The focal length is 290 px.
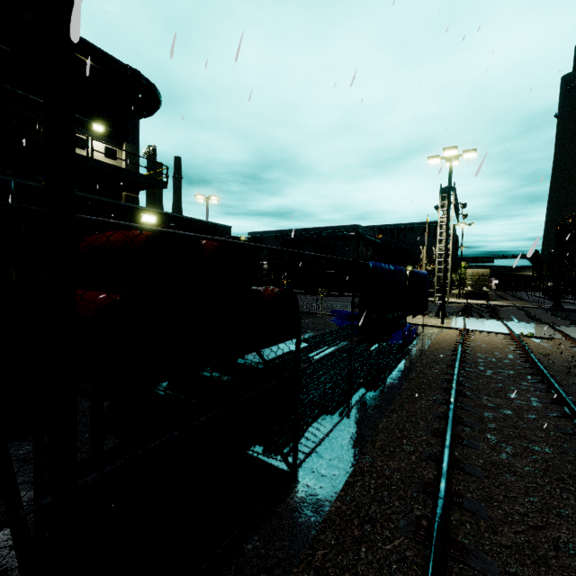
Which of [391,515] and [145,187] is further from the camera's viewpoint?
[145,187]

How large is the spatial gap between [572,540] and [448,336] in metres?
12.0

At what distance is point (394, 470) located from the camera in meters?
4.09

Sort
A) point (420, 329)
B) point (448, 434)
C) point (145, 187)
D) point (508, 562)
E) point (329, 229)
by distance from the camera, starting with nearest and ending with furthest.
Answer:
point (508, 562) → point (448, 434) → point (420, 329) → point (145, 187) → point (329, 229)

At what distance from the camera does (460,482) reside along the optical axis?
3.82m

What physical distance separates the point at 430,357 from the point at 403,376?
7.76 feet

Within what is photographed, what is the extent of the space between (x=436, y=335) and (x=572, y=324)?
12.6m

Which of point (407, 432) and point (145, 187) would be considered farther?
point (145, 187)

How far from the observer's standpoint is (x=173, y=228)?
2.20 m

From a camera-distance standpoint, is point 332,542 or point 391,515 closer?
point 332,542

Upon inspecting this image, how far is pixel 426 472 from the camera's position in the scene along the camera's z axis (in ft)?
13.1

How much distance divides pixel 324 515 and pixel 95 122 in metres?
20.8

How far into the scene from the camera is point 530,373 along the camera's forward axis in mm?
8359

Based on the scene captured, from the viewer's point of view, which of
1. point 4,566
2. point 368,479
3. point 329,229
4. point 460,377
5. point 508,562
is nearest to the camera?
point 4,566

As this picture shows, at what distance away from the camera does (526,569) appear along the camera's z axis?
107 inches

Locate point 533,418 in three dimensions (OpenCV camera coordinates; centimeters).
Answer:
(486, 258, 570)

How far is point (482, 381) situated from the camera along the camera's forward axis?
7.69 meters

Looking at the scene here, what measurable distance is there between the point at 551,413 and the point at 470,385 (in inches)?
62.9

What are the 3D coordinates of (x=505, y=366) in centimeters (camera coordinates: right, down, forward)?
(682, 247, 903)

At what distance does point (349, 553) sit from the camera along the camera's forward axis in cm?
287

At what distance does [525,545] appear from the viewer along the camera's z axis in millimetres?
2951

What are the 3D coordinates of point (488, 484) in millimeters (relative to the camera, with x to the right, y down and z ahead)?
(2650, 2602, 3811)

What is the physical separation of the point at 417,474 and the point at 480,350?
8.99 metres
